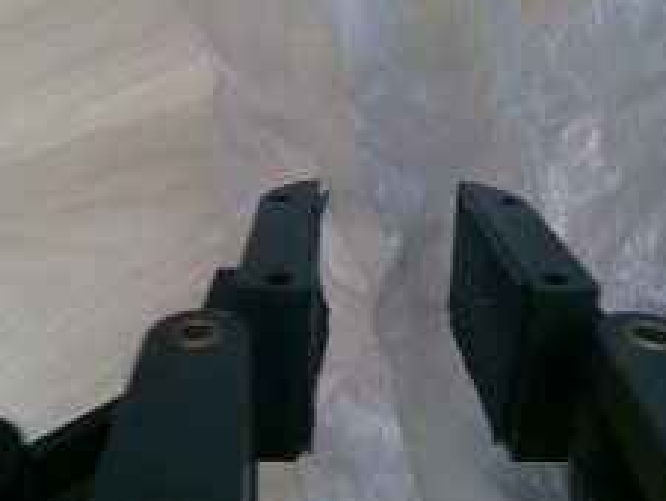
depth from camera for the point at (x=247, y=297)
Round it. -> around 8 centimeters
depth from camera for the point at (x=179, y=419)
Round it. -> around 6 centimeters
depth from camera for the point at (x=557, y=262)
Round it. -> around 8 centimeters
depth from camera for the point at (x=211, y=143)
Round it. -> around 24 centimeters
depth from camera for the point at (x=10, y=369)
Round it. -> around 18 centimeters
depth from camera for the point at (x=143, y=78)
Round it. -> around 25 centimeters
